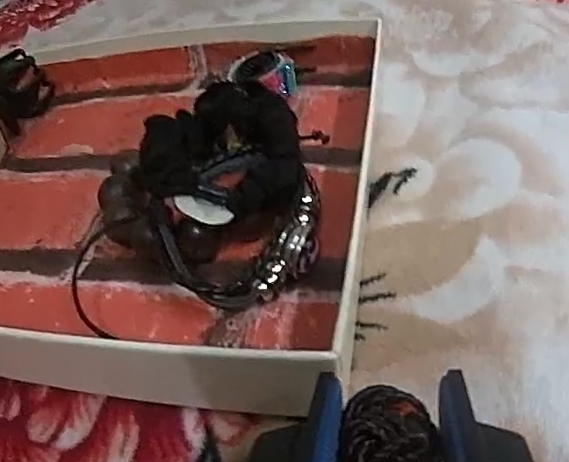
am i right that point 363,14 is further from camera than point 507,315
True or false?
True.
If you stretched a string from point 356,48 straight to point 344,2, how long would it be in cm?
11.8 centimeters.
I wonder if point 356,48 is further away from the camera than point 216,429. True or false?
True.
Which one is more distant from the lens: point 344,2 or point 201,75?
Point 344,2.
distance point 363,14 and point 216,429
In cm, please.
33.3 centimeters.
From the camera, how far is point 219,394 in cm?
15.4 centimeters.
